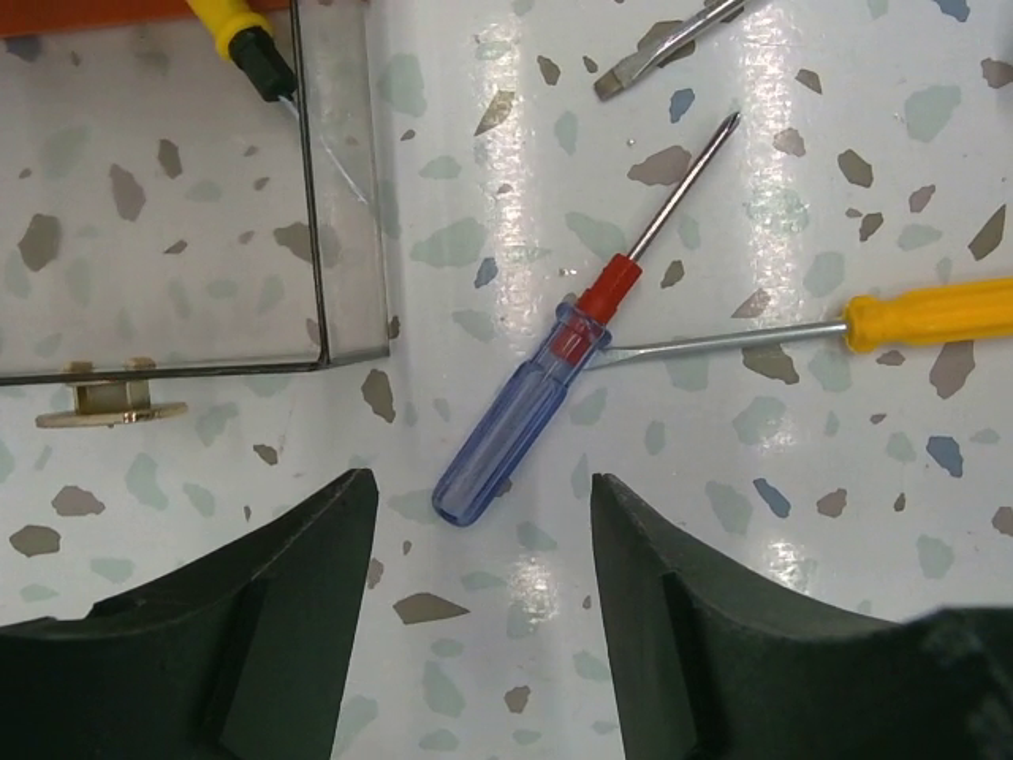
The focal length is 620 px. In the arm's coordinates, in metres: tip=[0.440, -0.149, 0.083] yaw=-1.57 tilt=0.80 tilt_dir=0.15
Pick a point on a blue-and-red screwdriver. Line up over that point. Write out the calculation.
Blue-and-red screwdriver: at (532, 395)
Where the gripper would land: (516, 447)
Offset right in the picture ≈ 0.005 m
Offset up in the picture ≈ 0.018 m
Picture right, in the arm's axes = (cos(yaw), sin(yaw)) = (cos(-1.57), sin(-1.57)) = (0.001, -1.000)
Picture up, in the arm's axes = (-sin(yaw), cos(yaw)) = (1.000, 0.001)
Move = offset right × picture right + offset up × picture up = 0.005 × (0.001, -1.000) + 0.018 × (1.000, 0.001) = (0.018, -0.005) m
New position = tip + move = (0.440, -0.149) + (0.018, -0.005) = (0.458, -0.154) m
Length of the move = √(0.018² + (-0.005)²) = 0.019 m
Lined up before moving (within 0.02 m)? 0.019 < 0.02, so yes
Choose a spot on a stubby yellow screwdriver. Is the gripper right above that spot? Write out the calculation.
Stubby yellow screwdriver: at (244, 38)
Where the gripper would land: (516, 447)
Offset right in the picture ≈ -0.084 m
Offset up in the picture ≈ 0.129 m
Picture right, in the arm's axes = (cos(yaw), sin(yaw)) = (cos(-1.57), sin(-1.57)) = (0.001, -1.000)
Picture up, in the arm's axes = (-sin(yaw), cos(yaw)) = (1.000, 0.001)
Move = offset right × picture right + offset up × picture up = -0.084 × (0.001, -1.000) + 0.129 × (1.000, 0.001) = (0.129, 0.084) m
New position = tip + move = (0.440, -0.149) + (0.129, 0.084) = (0.569, -0.065) m
Length of the move = √(0.129² + 0.084²) = 0.154 m
Lined up (within 0.02 m)? 0.154 ≥ 0.02, so no
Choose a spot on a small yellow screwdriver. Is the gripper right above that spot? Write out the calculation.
Small yellow screwdriver: at (969, 309)
Where the gripper would land: (516, 447)
Offset right in the picture ≈ 0.139 m
Offset up in the picture ≈ 0.046 m
Picture right, in the arm's axes = (cos(yaw), sin(yaw)) = (cos(-1.57), sin(-1.57)) = (0.001, -1.000)
Picture up, in the arm's axes = (-sin(yaw), cos(yaw)) = (1.000, 0.001)
Move = offset right × picture right + offset up × picture up = 0.139 × (0.001, -1.000) + 0.046 × (1.000, 0.001) = (0.046, -0.139) m
New position = tip + move = (0.440, -0.149) + (0.046, -0.139) = (0.486, -0.288) m
Length of the move = √(0.046² + (-0.139)²) = 0.146 m
Lined up (within 0.02 m)? 0.146 ≥ 0.02, so no
